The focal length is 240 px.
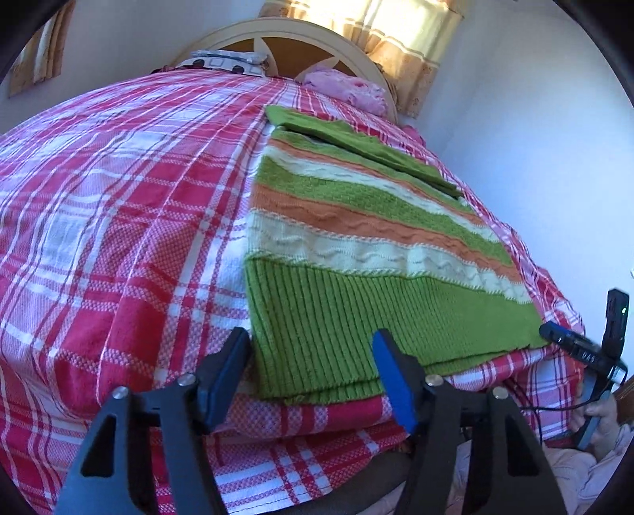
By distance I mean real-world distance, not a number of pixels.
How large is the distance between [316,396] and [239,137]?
31.1 centimetres

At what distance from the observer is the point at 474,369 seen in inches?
5.90

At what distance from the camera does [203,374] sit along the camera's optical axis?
7.5cm

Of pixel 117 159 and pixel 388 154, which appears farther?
pixel 388 154

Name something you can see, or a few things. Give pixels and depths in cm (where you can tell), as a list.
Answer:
- headboard [302,35]
- bed [118,206]: 13.3 cm

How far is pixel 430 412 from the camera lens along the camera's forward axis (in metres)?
0.06

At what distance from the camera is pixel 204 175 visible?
0.19 meters

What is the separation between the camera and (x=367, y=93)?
121.0cm

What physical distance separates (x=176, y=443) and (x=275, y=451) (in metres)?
0.07

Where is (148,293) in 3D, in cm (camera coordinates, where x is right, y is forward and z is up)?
(-8.7, 10.9, -1.3)

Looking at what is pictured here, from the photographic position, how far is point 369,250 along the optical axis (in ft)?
0.61

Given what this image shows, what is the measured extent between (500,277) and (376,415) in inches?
10.91

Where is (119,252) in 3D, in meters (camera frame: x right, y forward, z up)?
(-0.119, 0.116, 0.011)

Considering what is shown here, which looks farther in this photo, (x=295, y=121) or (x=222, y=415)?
(x=295, y=121)

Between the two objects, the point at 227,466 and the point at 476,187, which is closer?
the point at 227,466

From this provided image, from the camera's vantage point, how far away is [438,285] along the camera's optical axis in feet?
0.62

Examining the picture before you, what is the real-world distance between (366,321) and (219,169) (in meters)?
0.19

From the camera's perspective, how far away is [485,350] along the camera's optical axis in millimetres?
161
